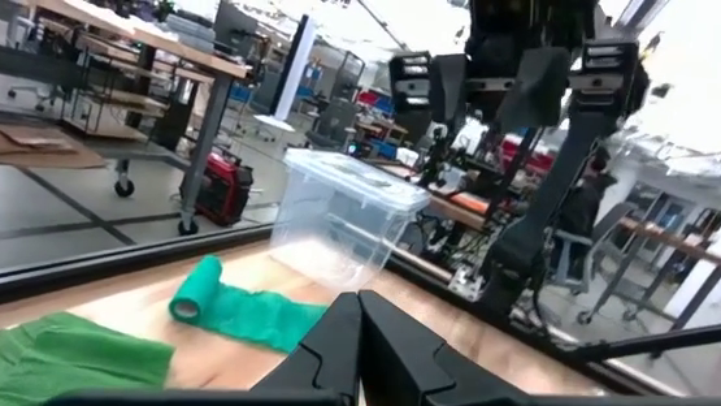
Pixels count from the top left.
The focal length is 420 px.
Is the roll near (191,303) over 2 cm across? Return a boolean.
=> True
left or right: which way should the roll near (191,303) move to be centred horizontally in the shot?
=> Right.
